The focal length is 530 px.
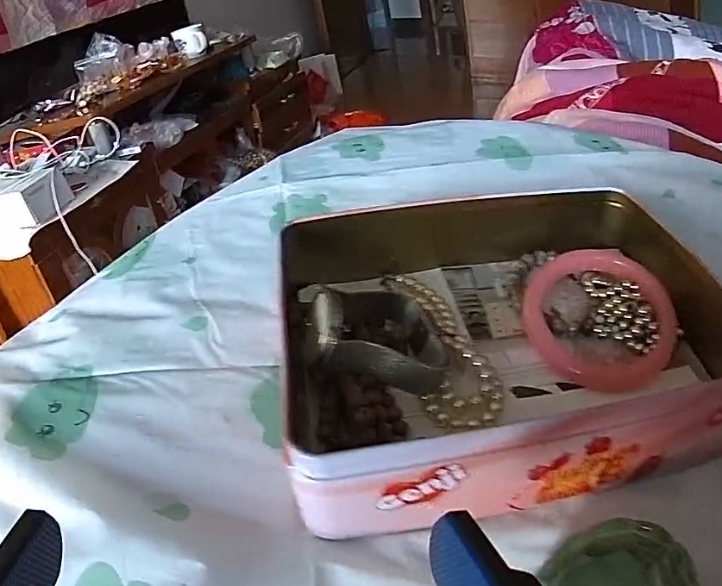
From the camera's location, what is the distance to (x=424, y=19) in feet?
14.20

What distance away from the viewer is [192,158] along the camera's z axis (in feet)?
4.93

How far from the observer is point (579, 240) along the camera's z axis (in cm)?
29.7

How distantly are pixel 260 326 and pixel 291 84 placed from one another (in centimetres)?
185.8

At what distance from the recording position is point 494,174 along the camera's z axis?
0.39 m

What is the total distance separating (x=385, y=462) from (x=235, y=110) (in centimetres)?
163.3

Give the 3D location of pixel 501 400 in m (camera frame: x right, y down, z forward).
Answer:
(0.061, 0.043, 0.217)

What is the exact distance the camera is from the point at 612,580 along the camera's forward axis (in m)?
0.15

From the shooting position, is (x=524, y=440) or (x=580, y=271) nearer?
(x=524, y=440)

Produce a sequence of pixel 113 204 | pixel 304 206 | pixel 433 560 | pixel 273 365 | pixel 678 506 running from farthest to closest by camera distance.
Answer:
pixel 113 204 > pixel 304 206 > pixel 273 365 > pixel 678 506 > pixel 433 560

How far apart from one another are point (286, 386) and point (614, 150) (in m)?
0.39

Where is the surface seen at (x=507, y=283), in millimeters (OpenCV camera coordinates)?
(81, -7, 286)

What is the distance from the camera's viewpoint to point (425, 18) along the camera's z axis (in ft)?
14.11

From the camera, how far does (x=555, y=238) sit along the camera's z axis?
0.29 meters

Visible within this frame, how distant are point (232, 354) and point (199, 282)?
6.9 centimetres

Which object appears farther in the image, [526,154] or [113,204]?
[113,204]

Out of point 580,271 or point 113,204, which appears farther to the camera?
point 113,204

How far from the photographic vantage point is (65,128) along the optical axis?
1.09 metres

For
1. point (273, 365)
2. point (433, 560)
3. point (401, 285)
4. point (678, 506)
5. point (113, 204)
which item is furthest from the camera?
point (113, 204)

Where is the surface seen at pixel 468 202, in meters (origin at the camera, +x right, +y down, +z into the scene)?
(0.058, -0.048, 0.274)

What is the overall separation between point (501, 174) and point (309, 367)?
0.25 meters

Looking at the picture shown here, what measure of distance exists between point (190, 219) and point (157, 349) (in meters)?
0.14

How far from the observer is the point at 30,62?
1.14m
